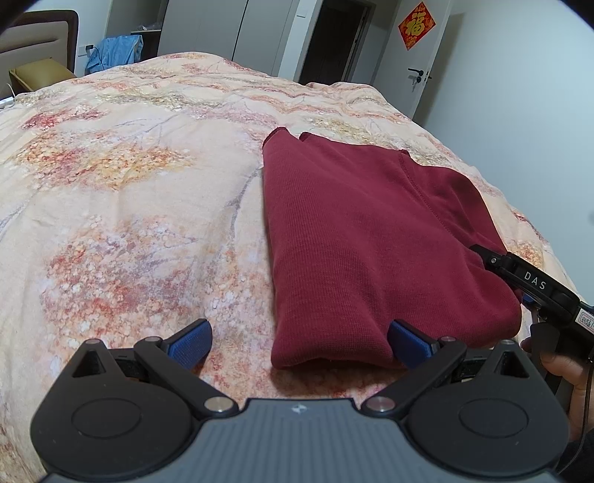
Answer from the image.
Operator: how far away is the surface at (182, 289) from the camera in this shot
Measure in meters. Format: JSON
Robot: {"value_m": 0.15}
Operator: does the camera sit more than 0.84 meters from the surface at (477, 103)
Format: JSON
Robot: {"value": true}
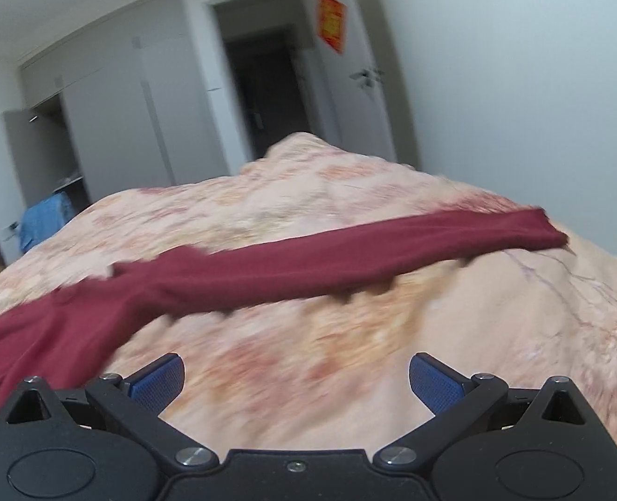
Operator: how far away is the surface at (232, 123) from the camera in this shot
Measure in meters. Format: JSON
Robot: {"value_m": 2.80}
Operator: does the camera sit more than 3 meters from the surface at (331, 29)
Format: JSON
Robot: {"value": false}
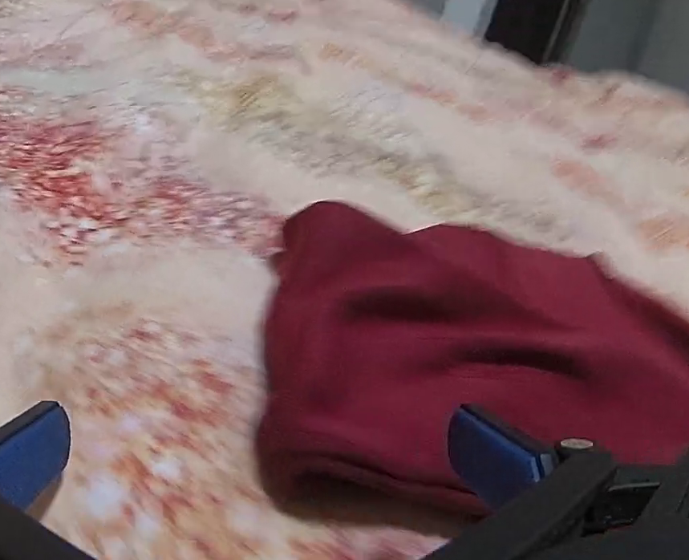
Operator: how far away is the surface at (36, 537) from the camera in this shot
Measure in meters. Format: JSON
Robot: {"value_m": 0.06}
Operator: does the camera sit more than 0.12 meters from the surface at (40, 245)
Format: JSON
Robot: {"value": true}
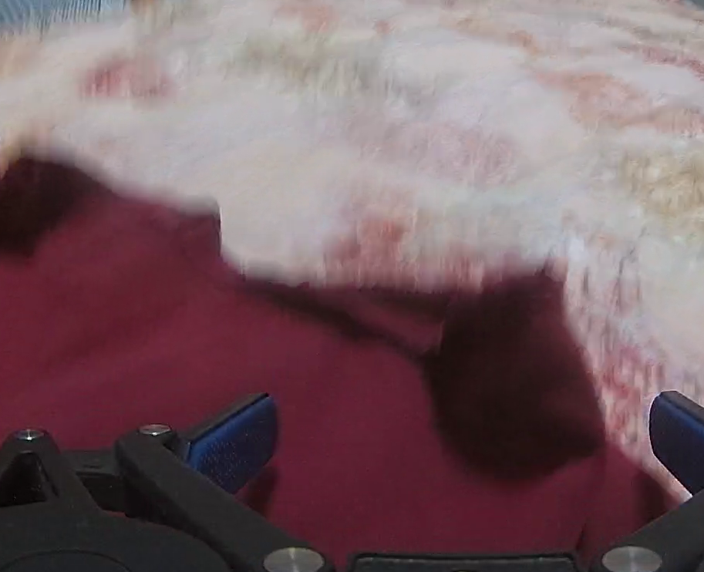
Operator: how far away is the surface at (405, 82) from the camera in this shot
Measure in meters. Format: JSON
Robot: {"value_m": 0.55}
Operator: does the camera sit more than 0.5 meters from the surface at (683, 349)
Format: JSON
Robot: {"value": false}
